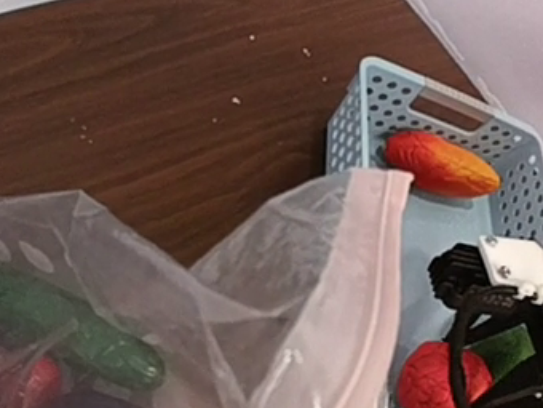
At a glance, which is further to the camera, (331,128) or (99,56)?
(331,128)

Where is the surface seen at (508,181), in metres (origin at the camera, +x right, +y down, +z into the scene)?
(0.240, -0.023, 0.508)

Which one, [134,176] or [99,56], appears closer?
[134,176]

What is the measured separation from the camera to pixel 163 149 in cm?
41.3

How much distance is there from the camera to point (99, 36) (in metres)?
0.440

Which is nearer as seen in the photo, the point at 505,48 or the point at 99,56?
the point at 99,56

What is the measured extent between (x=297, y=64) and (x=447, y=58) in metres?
0.225

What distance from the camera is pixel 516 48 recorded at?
611 mm

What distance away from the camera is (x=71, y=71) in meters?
0.413

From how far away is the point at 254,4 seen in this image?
0.534 m

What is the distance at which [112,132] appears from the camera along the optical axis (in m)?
0.402

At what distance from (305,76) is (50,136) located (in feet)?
0.824

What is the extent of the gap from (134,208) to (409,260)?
23.5 centimetres

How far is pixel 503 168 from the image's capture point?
516mm

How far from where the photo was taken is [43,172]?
366 millimetres

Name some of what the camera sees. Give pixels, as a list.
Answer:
- zip-top bag (336, 317)

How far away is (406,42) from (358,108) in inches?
9.62

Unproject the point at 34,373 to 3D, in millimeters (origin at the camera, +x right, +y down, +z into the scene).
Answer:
(-126, 90, 257)
